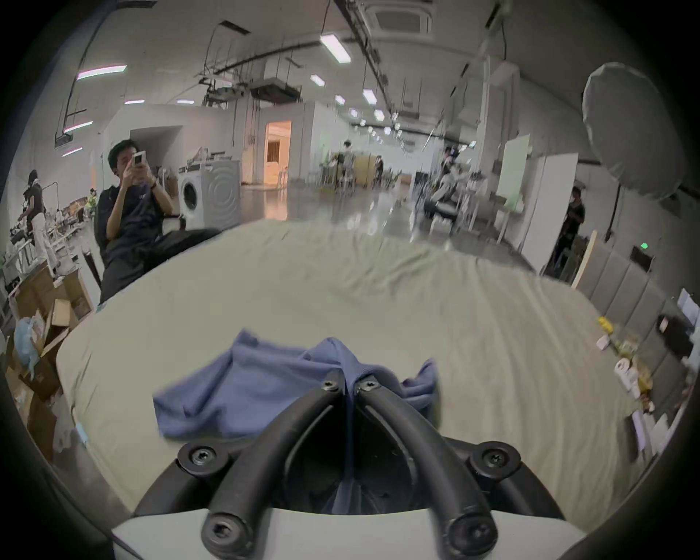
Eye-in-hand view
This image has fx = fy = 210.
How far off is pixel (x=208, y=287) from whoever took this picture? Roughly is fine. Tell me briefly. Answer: 47 cm or so.
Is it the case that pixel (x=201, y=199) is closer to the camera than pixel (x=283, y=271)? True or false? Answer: false
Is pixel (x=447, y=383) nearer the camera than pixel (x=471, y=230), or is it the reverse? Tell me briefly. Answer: Should be pixel (x=447, y=383).
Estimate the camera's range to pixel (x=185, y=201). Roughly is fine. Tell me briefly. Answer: About 180 cm from the camera.
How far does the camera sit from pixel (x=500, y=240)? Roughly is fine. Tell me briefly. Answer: 331 cm or so.
